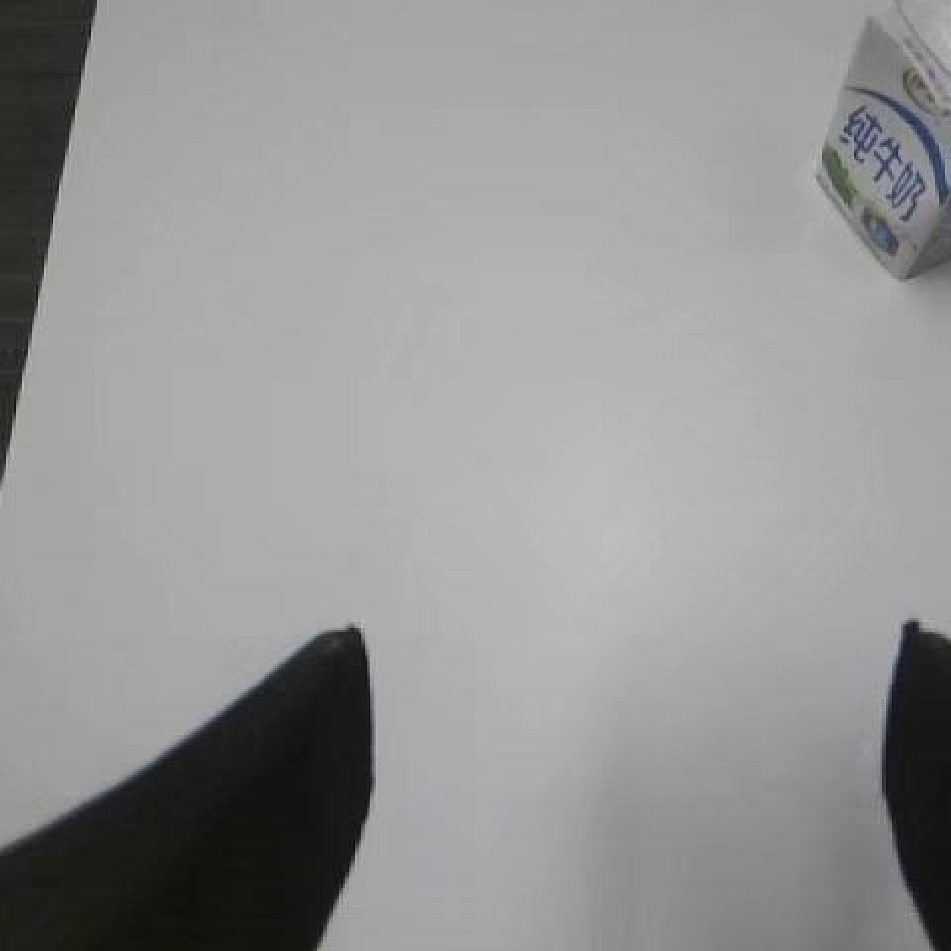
### Quick sanity check: is the milk carton at (948,107) closer than 20 in to the end effector tips? Write 1 for yes and 0 for no.
1

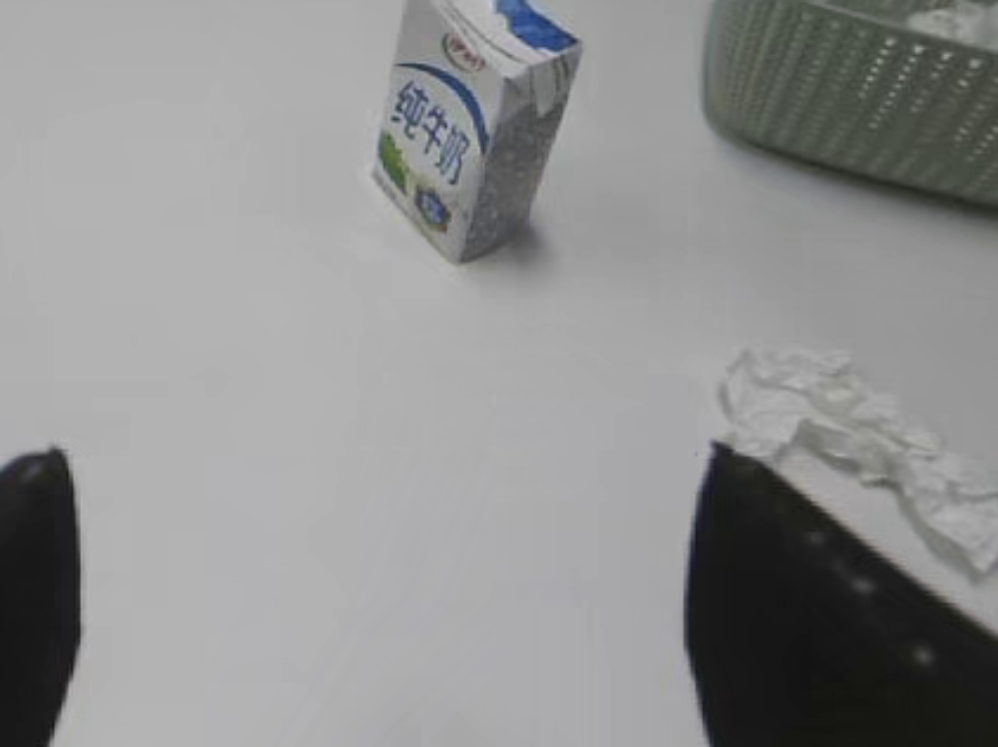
### Quick sanity check: is the milk carton at (485,67) closer than 5 in to the end effector tips? Write 1 for yes and 0 for no.
0

